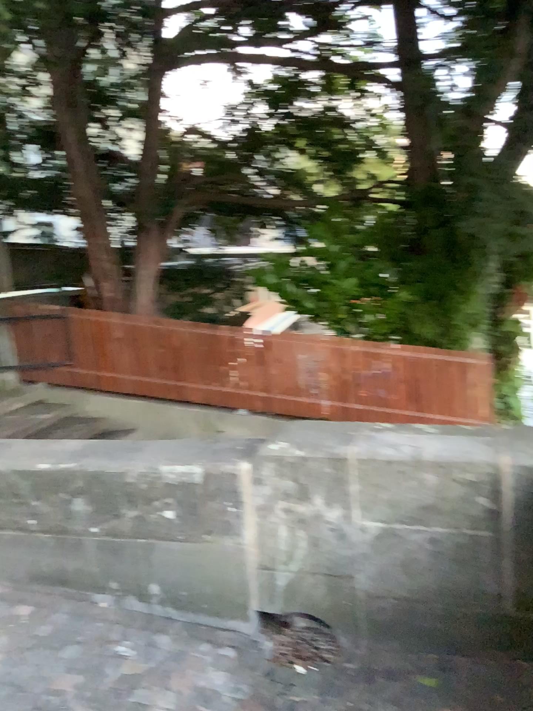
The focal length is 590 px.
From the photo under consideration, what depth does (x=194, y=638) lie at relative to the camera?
2.49m

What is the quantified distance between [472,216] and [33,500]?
304 cm

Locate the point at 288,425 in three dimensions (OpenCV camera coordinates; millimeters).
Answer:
(109, 359, 2752)

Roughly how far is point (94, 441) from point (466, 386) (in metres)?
1.85

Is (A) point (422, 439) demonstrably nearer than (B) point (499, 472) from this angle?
No

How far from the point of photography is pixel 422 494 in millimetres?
2236

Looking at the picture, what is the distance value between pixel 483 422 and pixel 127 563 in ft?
5.56

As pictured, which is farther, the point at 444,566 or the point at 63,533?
the point at 63,533

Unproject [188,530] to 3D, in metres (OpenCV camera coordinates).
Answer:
(-0.33, 0.80, 2.58)

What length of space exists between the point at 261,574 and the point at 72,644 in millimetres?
827

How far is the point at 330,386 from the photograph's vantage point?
2.77 m

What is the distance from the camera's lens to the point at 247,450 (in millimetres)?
2512

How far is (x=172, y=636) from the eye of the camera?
2512 millimetres

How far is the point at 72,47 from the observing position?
361cm

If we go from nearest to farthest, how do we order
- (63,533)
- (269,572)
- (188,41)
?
(269,572), (63,533), (188,41)

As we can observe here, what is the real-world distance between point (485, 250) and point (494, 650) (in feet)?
7.38

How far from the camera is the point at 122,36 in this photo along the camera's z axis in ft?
12.7

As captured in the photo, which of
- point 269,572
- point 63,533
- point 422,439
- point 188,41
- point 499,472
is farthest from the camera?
point 188,41

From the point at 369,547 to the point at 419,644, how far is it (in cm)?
40

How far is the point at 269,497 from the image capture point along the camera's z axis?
2.45m

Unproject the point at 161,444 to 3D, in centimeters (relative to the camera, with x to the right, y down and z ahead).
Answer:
(-52, 48, 294)

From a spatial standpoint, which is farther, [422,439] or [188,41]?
[188,41]

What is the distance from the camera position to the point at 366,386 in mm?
2711
